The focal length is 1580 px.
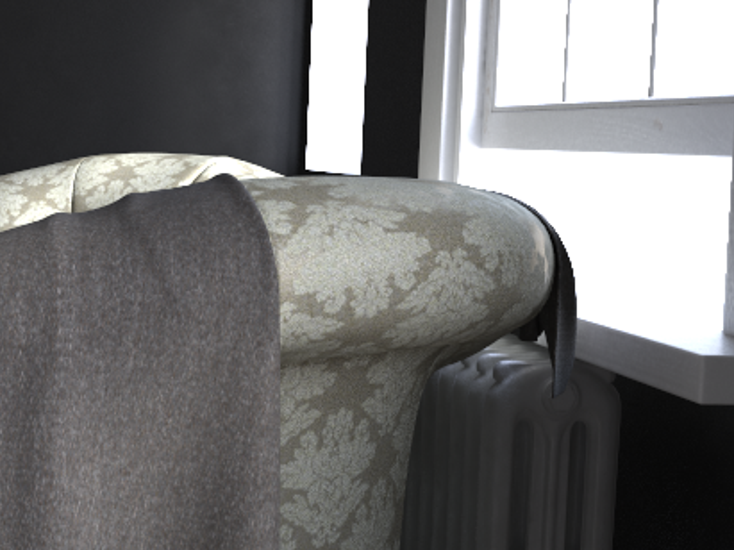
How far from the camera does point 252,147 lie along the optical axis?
6.02 m

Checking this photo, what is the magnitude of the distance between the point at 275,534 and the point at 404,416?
1.61 ft

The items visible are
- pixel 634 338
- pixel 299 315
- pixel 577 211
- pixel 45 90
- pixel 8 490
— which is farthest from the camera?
pixel 45 90

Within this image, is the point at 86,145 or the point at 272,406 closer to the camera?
the point at 272,406

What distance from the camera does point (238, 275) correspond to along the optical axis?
66.0 inches

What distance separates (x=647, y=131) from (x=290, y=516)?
1.28m

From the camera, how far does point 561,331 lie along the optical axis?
2.24 metres

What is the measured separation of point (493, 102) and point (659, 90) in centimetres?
85

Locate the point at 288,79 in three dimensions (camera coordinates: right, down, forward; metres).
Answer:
(-0.30, -0.75, 6.03)

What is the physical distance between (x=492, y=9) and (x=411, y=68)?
87 centimetres

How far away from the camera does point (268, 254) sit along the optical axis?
1.69 meters

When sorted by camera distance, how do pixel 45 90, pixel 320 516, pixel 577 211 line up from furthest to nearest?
pixel 45 90 > pixel 577 211 > pixel 320 516

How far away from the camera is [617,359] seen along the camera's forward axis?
96.8 inches

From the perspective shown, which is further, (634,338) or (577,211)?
(577,211)

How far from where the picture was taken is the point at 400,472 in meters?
2.20

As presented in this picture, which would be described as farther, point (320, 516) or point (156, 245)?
point (320, 516)

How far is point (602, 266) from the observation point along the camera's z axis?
409 cm

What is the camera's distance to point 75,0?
229 inches

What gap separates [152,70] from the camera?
5899mm

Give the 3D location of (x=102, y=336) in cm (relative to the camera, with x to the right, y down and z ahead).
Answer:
(-27, 6, 163)

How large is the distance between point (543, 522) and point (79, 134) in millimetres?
3493

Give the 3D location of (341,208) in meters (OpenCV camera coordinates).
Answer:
(-0.03, -0.08, 1.78)

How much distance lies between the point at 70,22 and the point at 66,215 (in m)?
4.22
